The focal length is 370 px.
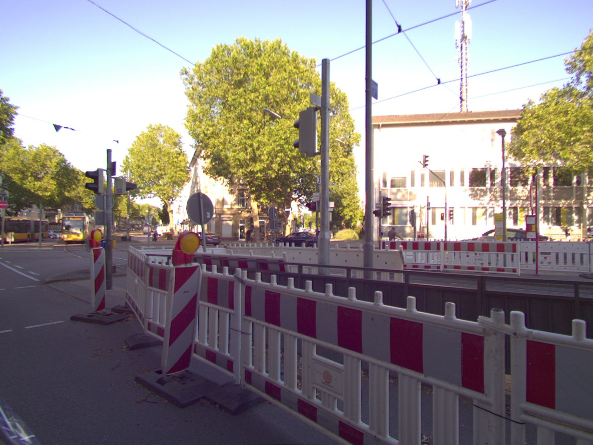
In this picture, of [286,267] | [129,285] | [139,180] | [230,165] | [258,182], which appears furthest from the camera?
[139,180]

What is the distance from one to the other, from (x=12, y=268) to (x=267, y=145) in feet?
75.8

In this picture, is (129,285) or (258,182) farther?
(258,182)

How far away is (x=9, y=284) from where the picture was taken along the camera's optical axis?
9.40m

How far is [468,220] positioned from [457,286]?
99.0 ft

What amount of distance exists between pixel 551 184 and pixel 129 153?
5817 cm

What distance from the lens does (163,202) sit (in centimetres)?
6498

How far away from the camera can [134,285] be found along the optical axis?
9463 millimetres

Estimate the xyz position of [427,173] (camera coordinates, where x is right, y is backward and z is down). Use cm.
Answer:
(1318, -3733, -479)

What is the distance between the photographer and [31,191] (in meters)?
60.4

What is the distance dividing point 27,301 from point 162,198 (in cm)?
5475

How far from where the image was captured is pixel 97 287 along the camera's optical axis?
356 inches

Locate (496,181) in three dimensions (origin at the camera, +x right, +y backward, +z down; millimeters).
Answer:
(19464, -36283, -3849)

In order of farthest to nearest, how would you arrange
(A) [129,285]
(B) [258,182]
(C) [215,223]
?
1. (C) [215,223]
2. (B) [258,182]
3. (A) [129,285]

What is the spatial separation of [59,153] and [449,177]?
72288 millimetres

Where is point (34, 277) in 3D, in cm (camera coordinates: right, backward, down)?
(-810, -1130, 164)

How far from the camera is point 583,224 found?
35072mm

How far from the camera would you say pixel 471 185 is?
39219mm

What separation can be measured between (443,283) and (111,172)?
30.9 feet

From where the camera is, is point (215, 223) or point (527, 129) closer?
point (527, 129)

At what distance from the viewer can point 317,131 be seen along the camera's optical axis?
16.0 ft

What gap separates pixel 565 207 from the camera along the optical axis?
3572cm
